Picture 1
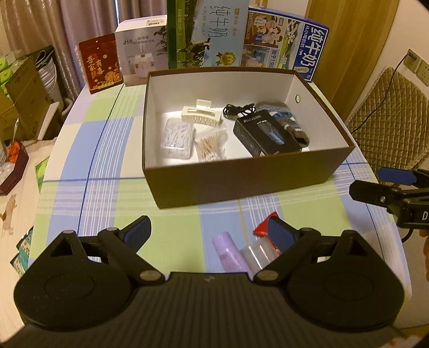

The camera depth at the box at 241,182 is 29.1 cm.
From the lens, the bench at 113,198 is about 32.9 cm away.
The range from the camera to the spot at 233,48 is 47.2 cm.
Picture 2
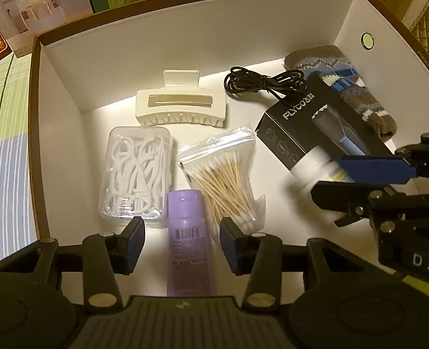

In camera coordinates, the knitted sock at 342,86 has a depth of 24.9 cm.
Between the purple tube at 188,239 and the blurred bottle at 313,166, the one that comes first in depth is the blurred bottle.
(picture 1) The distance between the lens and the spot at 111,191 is 33.7 cm.
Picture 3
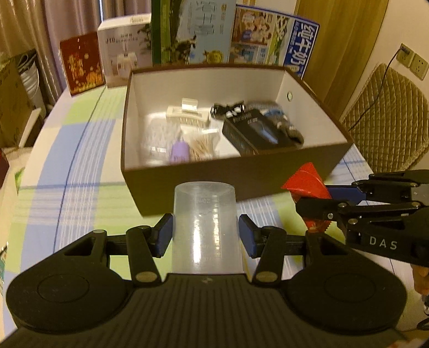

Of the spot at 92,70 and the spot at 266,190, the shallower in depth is the spot at 266,190.
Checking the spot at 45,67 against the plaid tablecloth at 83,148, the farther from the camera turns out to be the spot at 45,67.
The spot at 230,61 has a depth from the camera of 54.2 cm.
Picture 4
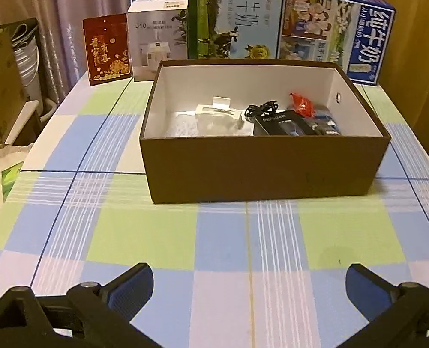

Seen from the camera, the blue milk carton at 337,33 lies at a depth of 67.5 cm.
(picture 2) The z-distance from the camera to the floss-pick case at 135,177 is 22.1 cm.
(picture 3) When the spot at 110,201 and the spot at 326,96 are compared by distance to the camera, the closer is the spot at 110,201.
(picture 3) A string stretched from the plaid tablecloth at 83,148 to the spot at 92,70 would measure 24.4 cm.
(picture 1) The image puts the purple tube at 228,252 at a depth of 26.5 cm.
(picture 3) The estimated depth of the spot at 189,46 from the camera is 44.5 cm.
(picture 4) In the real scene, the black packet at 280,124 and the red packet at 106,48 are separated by 45.0 cm, point to point.
